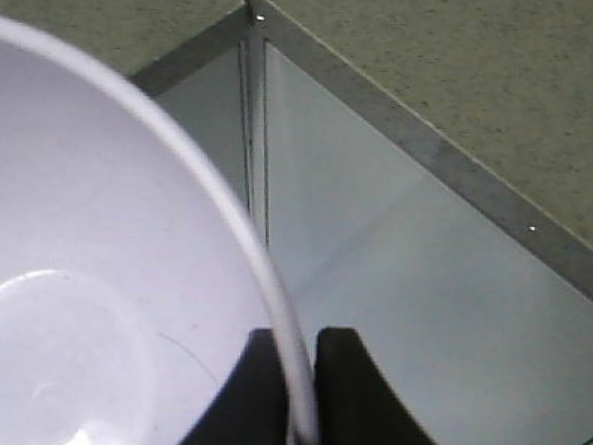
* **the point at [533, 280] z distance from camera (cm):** 52
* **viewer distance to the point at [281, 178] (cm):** 75
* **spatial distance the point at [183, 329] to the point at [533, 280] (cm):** 41
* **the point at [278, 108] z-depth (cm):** 65
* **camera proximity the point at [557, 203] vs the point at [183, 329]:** point at [183, 329]
